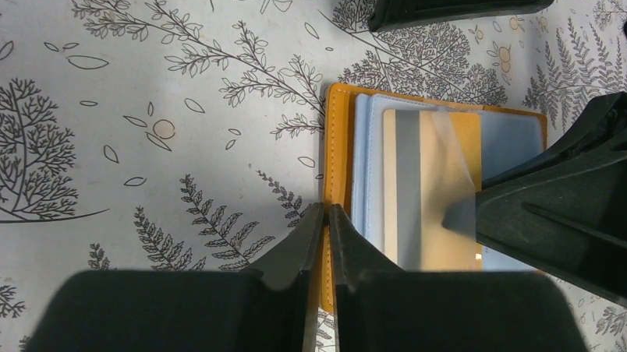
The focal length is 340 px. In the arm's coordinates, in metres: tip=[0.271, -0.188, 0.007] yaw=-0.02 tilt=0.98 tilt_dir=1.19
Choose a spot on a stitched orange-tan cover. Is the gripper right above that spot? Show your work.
Stitched orange-tan cover: pixel (341, 100)
Spot straight below the gripper: (322, 209)
Gap right in the picture ~ 0.007 m
Gap up in the picture ~ 0.050 m
Picture right, in the arm's axes = (cos(yaw), sin(yaw)) = (cos(-0.02), sin(-0.02)) = (1.000, -0.020)
Picture up, in the arm's axes = (-sin(yaw), cos(yaw)) = (0.020, 1.000)
Move = gap right * picture right + gap up * picture up = 0.007 * (1.000, -0.020) + 0.050 * (0.020, 1.000) = (0.008, 0.050) m
New position = tip + move = (0.271, -0.188) + (0.008, 0.050) = (0.279, -0.138) m
Distance to move = sqrt(0.008**2 + 0.050**2) = 0.051 m
Lined up (within 0.02 m)? 0.051 >= 0.02, so no
